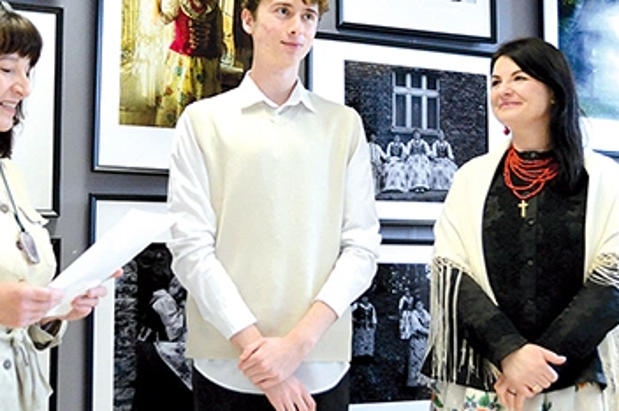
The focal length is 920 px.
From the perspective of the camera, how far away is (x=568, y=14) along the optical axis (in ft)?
9.70

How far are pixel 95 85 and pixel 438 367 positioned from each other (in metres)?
1.09

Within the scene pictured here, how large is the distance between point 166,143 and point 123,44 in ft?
0.89

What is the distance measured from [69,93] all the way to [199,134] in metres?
0.46

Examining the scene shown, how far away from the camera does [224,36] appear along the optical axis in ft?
7.93

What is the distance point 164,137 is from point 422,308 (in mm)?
907

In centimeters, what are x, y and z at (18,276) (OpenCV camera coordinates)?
(-48, 12, 148)

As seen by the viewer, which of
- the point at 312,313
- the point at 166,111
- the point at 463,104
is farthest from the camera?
the point at 463,104

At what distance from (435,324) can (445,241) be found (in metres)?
0.20

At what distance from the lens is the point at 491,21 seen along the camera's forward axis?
2.81m

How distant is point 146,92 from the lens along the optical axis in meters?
2.33

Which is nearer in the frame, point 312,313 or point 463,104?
point 312,313

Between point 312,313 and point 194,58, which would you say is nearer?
point 312,313

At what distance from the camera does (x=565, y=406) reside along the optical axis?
203 centimetres

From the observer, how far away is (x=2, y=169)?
5.28 feet

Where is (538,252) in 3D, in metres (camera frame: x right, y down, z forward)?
(0.51, 0.10, 2.07)

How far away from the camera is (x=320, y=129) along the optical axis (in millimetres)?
2076

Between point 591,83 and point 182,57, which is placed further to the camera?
point 591,83

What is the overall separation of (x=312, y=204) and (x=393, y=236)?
690mm

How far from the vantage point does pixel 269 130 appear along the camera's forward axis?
6.61ft

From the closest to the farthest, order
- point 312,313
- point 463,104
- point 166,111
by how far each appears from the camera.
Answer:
point 312,313 → point 166,111 → point 463,104

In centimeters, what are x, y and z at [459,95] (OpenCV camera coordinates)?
(45, -33, 276)

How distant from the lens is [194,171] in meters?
1.97
